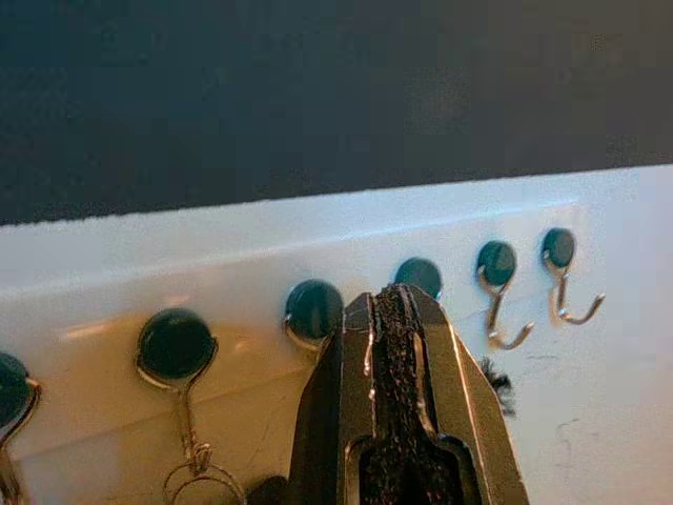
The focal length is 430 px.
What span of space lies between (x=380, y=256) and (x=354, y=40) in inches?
2.81

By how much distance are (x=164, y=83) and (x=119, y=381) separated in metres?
0.078

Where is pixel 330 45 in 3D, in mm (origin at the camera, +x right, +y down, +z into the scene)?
(-3, -65, 134)

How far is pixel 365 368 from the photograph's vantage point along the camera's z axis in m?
0.074

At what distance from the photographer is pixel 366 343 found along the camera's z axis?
7.9 cm

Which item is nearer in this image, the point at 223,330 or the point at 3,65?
the point at 3,65

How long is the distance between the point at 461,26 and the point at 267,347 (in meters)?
0.137

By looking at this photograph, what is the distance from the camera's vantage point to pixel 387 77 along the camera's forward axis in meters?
0.146

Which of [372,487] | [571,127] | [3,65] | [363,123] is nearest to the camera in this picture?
[372,487]

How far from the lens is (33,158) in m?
0.098

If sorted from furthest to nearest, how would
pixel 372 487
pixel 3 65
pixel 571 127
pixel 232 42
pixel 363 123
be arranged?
1. pixel 571 127
2. pixel 363 123
3. pixel 232 42
4. pixel 3 65
5. pixel 372 487

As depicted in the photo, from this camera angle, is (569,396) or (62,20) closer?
(62,20)

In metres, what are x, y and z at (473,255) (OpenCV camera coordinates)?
(0.054, 0.002, 0.171)

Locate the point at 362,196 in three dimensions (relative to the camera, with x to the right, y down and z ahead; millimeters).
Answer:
(8, -18, 143)

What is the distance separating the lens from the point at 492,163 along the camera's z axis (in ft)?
0.572

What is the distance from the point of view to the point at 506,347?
18.6cm

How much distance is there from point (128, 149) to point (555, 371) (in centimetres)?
20.9

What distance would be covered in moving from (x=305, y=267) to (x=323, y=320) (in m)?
0.017

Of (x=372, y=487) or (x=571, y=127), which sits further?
(x=571, y=127)

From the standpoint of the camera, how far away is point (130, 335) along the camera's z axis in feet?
0.355

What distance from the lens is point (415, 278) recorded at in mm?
152

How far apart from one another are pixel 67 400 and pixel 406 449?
3.35 inches

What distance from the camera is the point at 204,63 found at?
115mm
